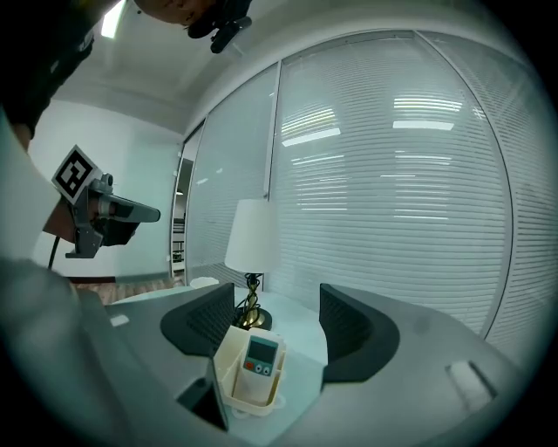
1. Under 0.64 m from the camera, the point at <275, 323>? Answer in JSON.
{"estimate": true}
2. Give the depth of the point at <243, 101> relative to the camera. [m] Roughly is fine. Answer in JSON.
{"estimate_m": 0.87}
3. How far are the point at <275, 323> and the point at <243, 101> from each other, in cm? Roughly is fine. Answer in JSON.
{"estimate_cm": 148}
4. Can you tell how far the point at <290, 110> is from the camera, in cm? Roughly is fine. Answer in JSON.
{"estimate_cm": 60}
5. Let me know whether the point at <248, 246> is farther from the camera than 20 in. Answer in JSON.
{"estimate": false}
